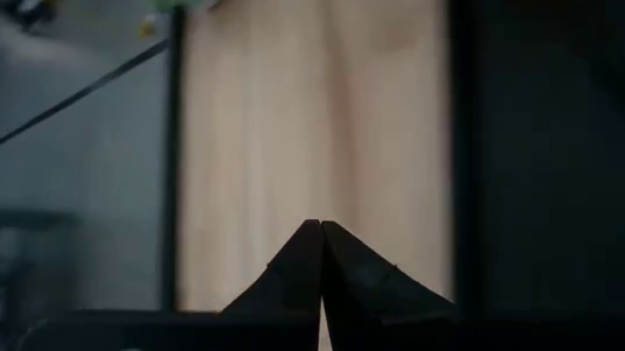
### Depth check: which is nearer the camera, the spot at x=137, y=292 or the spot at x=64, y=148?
The spot at x=137, y=292, it seems.

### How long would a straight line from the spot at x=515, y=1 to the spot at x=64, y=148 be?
About 3194 millimetres, straight-line.

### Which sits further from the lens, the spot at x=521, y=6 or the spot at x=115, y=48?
Probably the spot at x=115, y=48.

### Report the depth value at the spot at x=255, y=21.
I'd say 493 millimetres.

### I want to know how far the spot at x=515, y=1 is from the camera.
Estimated at 315 millimetres.

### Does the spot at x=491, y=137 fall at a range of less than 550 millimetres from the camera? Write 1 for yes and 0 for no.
1

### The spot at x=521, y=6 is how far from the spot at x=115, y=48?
The distance is about 2829 millimetres.

